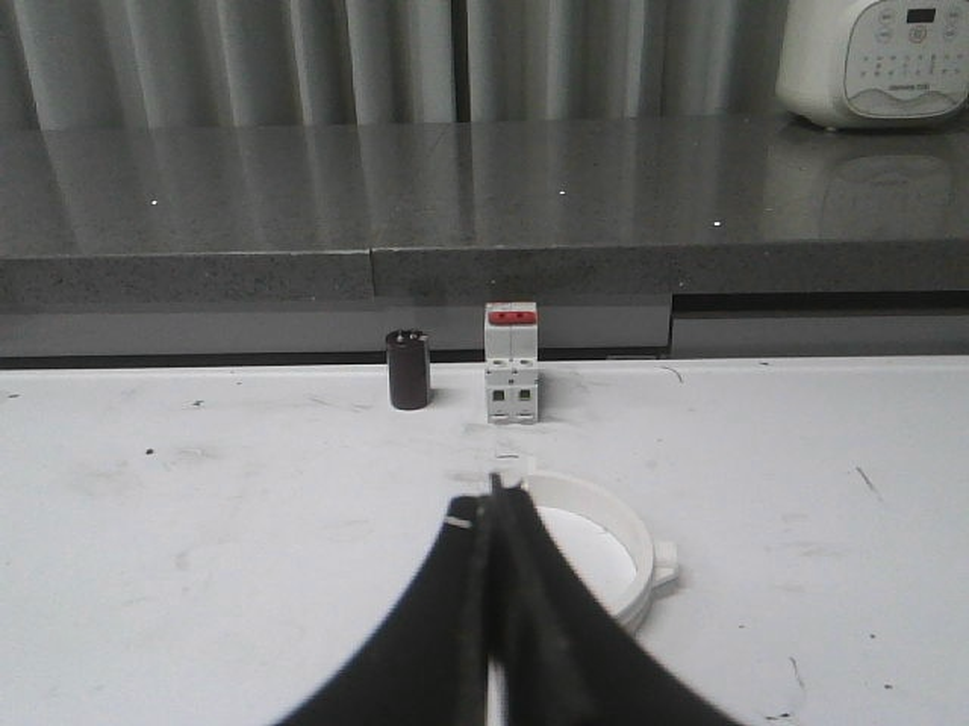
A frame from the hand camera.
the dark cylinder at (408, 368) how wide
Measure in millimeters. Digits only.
28
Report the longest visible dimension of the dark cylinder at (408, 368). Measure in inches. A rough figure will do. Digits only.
2
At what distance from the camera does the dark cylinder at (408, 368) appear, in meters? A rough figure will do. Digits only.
0.52
